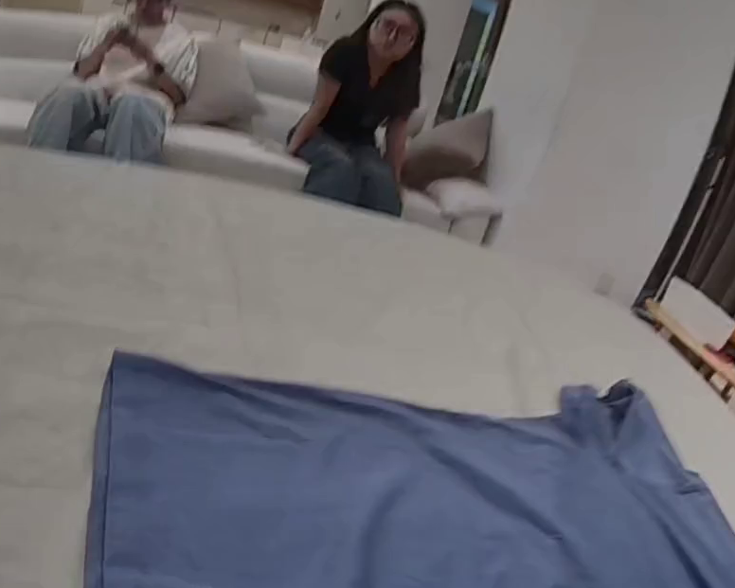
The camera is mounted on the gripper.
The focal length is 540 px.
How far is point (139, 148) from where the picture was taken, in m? It's roughly 1.542 m from the lens.
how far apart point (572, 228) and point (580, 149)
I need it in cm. Looks like 32.0 cm.
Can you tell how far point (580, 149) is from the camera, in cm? About 198.8 cm from the camera.
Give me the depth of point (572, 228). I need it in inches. Roughly 84.4 in from the viewpoint.
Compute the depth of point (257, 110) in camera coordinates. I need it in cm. I'd estimate 220.2 cm.
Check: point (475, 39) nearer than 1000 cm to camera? yes
